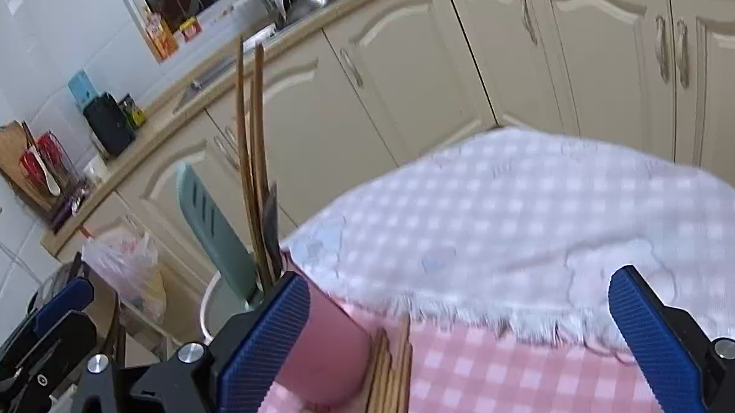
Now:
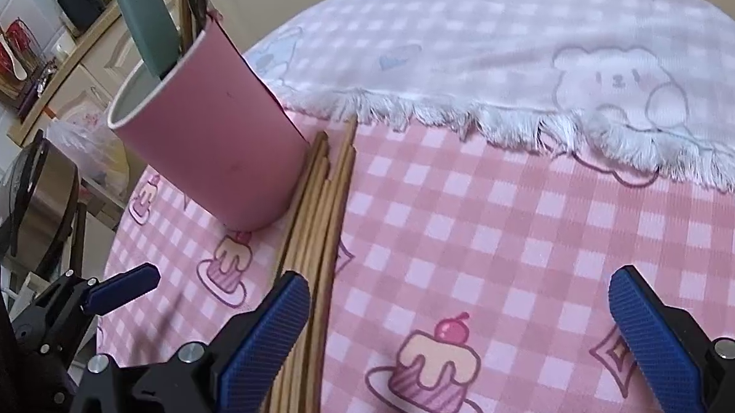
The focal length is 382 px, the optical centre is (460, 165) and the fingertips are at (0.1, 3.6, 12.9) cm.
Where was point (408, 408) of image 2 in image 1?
out of view
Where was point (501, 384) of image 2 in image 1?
out of view
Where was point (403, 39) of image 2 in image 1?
[439, 240]
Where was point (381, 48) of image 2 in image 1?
[421, 249]
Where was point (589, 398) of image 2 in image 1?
out of view
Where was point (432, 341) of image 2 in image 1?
out of view
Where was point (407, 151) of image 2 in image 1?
[454, 346]
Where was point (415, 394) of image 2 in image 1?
out of view
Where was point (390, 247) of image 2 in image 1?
out of view
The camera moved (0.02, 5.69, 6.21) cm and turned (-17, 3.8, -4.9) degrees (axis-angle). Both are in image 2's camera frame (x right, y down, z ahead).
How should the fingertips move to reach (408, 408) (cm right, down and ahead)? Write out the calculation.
In image 1: out of view, so can't triangulate
Estimated depth: about 13.7 cm
Right of the camera: about -2.2 cm
Down from the camera: about 10.4 cm
Offset = (right, down, depth) - fingertips = (-2.2, 10.4, 13.7) - (0.1, 3.6, 12.9) = (-2.3, 6.8, 0.8) cm
Between the fingers? no
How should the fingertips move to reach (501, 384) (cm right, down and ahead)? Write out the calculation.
In image 1: out of view, so can't triangulate
Estimated depth: about 13.6 cm
Right of the camera: about 1.6 cm
Down from the camera: about 8.9 cm
Offset = (right, down, depth) - fingertips = (1.6, 8.9, 13.6) - (0.1, 3.6, 12.9) = (1.5, 5.3, 0.7) cm
Between the fingers? no
